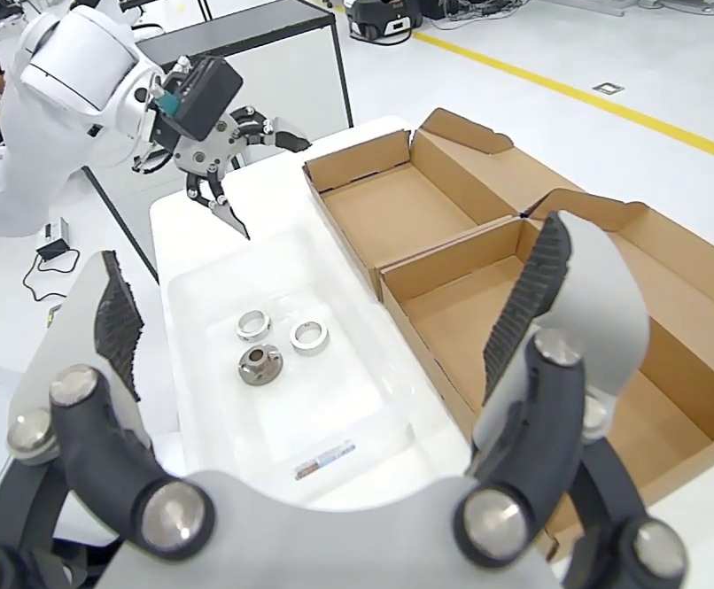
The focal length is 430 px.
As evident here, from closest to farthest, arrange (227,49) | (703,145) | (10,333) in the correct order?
(227,49) < (10,333) < (703,145)

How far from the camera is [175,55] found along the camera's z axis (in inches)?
35.75

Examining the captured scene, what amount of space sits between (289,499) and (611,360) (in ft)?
1.397

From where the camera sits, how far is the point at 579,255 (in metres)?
0.089

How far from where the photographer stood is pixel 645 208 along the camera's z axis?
65.6cm

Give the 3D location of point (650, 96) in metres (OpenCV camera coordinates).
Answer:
(1.632, -1.081, 2.203)

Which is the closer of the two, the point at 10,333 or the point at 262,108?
the point at 262,108

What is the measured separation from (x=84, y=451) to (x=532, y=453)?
7.1cm

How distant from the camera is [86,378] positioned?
78mm

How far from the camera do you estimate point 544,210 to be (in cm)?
58.1

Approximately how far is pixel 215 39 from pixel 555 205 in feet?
2.916

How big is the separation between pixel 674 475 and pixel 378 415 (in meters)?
0.270

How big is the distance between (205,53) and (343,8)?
11.878 feet

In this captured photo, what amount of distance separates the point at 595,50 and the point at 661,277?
2906 millimetres

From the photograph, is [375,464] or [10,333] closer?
[375,464]

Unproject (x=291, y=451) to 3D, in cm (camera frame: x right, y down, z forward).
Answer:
(-7.4, 16.6, 48.1)

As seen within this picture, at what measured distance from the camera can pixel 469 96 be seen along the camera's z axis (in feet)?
8.330

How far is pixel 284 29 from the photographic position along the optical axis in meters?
0.960

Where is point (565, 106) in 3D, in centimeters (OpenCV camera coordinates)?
(117.7, -105.6, 228.5)

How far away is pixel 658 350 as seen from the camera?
445 mm

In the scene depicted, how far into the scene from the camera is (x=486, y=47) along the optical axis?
2.996 metres

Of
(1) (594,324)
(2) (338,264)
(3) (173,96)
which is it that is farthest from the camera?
(2) (338,264)

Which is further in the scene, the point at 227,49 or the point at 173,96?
the point at 227,49
